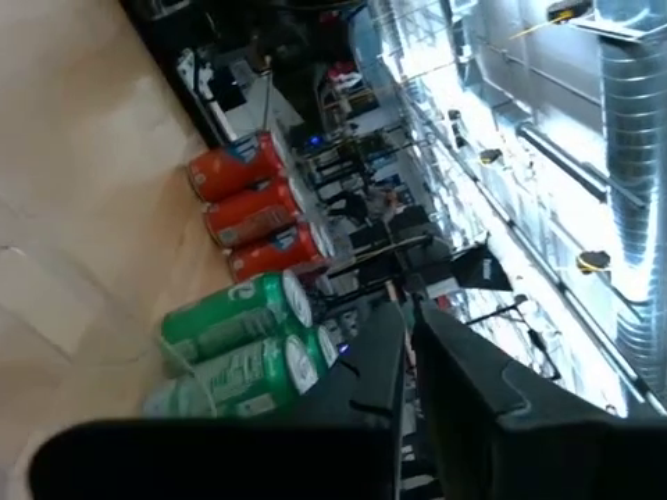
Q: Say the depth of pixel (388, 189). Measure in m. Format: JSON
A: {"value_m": 4.51}
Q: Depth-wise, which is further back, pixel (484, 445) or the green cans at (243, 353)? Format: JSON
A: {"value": "green cans at (243, 353)"}
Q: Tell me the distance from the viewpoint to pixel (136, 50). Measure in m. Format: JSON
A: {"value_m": 0.61}
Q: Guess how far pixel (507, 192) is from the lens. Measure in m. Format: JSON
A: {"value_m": 4.77}
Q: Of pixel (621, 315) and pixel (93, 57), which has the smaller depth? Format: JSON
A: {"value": "pixel (93, 57)"}
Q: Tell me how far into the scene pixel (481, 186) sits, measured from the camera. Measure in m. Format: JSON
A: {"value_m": 4.83}
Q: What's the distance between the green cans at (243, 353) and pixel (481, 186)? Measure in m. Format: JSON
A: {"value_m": 4.86}
